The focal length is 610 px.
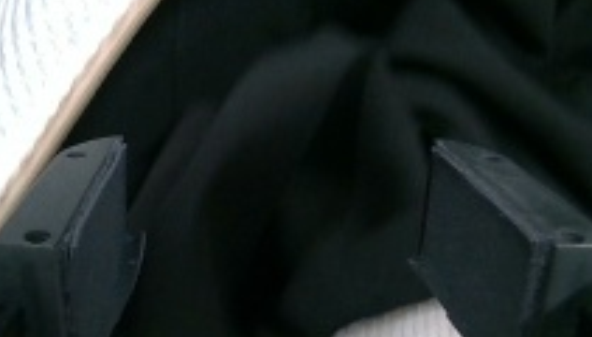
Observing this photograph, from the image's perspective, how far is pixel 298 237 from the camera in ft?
0.498

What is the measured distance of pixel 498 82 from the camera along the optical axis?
0.520 ft

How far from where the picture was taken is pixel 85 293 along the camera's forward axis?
0.254 feet

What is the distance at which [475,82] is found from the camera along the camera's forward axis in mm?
157

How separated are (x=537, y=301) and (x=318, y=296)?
0.081 m

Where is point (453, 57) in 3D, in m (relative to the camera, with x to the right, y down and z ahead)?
(0.038, -0.027, 0.156)

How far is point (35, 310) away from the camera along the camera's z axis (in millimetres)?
70

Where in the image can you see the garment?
(318, 130)

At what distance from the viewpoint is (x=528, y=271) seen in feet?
0.251

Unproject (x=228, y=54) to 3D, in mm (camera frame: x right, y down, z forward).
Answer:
(-18, -30, 161)

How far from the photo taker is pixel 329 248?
0.152 m

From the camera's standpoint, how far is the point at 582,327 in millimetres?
76
